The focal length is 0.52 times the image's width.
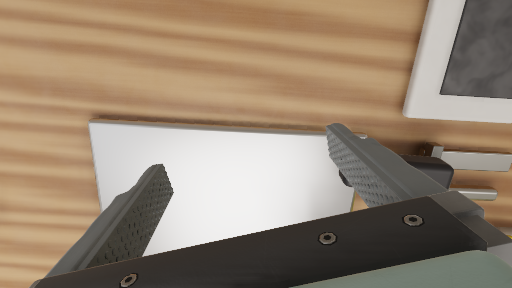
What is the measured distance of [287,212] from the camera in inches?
18.99

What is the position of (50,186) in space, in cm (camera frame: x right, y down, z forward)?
(-35.8, 7.4, 47.3)

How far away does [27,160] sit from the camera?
456 mm

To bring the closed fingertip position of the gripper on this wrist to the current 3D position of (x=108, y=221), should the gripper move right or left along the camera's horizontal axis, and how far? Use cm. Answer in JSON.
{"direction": "left", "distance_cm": 6.0}

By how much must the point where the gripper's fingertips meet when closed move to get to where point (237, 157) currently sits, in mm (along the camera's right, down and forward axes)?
(-24, 11, 260)

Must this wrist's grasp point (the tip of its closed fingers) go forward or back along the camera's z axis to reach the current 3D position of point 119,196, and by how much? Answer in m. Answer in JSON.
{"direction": "back", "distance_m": 0.040}

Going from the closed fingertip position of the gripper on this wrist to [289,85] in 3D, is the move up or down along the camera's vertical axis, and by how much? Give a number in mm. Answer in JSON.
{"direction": "up", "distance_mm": 103}

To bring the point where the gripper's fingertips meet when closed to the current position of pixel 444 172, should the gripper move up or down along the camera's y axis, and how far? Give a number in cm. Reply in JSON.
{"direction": "down", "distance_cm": 3.0}

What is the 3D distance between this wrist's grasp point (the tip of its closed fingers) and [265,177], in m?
0.278

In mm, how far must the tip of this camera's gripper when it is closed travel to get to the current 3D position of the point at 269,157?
263

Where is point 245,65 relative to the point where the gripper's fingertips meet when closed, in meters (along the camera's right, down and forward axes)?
(-0.010, -0.131, 0.230)

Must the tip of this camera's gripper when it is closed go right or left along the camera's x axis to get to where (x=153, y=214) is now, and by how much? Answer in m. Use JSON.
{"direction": "left", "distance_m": 0.052}

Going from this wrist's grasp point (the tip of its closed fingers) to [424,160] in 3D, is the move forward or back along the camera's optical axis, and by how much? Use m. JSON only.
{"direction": "forward", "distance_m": 0.226}

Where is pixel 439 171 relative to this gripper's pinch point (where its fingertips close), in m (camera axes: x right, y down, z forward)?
(0.274, 0.029, 0.211)

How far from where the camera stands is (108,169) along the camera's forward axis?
0.446 metres

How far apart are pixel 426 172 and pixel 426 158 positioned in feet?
0.109

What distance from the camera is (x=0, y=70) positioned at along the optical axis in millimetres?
408

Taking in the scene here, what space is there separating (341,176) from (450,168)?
15.4 centimetres

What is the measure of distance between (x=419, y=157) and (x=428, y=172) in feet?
0.108

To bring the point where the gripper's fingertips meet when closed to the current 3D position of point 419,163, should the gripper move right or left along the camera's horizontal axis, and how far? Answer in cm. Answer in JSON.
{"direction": "right", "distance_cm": 24.8}
